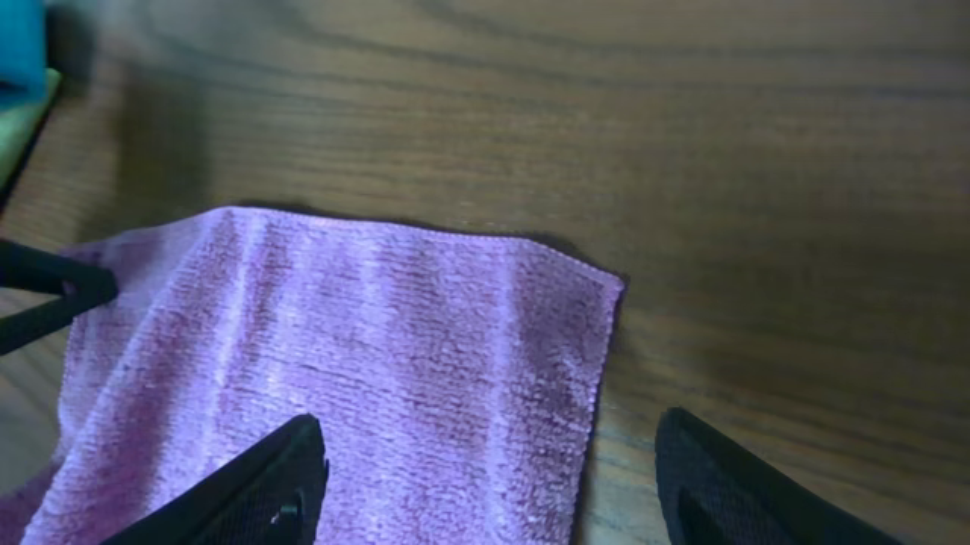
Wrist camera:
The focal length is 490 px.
axial distance tip to the purple cloth at [419, 333] ... 75 millimetres
fingers to the blue cloth at [32, 47] forward along the gripper's axis ... 261 millimetres
lateral and vertical TCP move to the blue cloth at [32, 47] ... Left: 282 millimetres; up: 71 millimetres
the purple cloth at [419, 333] left-right relation to gripper ... Left
